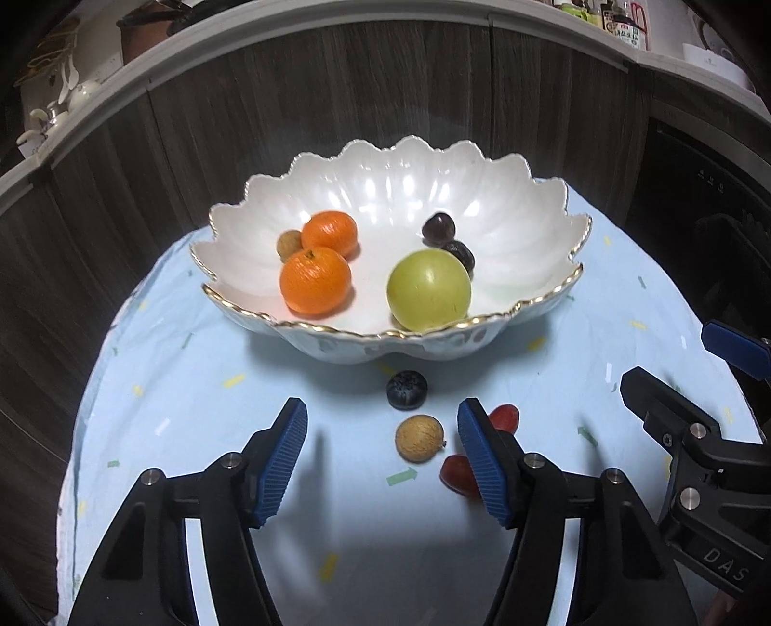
Quick one: is the dark blueberry at (408, 387) under 1 centimeter wide?
[1] No [2] Yes
Answer:
[1] No
What's the spatial distance between the white scalloped bowl at (520, 233) and the small tan round fruit at (418, 436)?
[1] 70.3 centimeters [2] 36.2 centimeters [3] 18.7 centimeters
Answer:
[3] 18.7 centimeters
How far does the camera sit from the white scalloped bowl at (520, 233)?
[1] 43.1 centimeters [2] 11.2 centimeters [3] 21.9 centimeters
Answer:
[3] 21.9 centimeters
Identify the one closer to the camera: the small tan round fruit at (418, 436) or the dark blueberry at (408, 387).
[1] the small tan round fruit [2] the dark blueberry
Answer:
[1] the small tan round fruit
How far does the camera sit from the green fruit at (429, 285)?
[1] 30.7 centimeters [2] 14.9 centimeters [3] 7.2 centimeters [4] 3.5 centimeters
Answer:
[2] 14.9 centimeters
